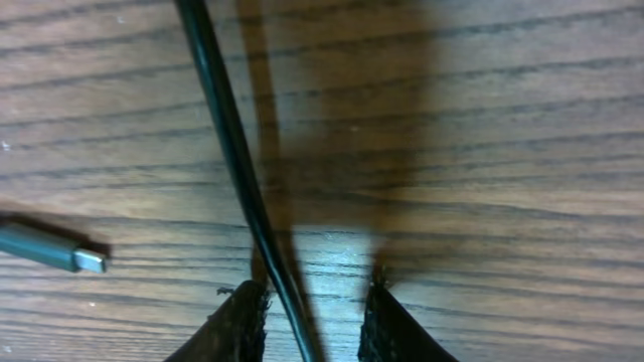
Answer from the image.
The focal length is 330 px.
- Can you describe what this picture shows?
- A close-up view of a brown wood-grain surface with a long dark strip like a cable running across it, a small dark piece with a shiny tip at the left, and two dark gripper tips at the bottom.
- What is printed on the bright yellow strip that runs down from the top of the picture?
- The strip is dark, not yellow, and shows no printing.
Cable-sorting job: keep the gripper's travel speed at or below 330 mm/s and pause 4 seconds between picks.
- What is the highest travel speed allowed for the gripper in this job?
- 330 mm/s
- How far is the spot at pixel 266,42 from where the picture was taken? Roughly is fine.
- Approximately 7 cm.
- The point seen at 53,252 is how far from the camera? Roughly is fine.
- 9 cm from the camera.
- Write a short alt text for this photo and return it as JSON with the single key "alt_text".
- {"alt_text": "A dark cable-like strip and a small metal-tipped piece on a wood-grain surface, with gripper tips at the bottom edge"}
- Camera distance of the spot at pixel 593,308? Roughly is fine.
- It's roughly 9 cm from the lens.
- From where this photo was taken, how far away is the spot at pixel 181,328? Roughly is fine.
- I'd say 11 cm.
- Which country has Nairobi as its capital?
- Kenya
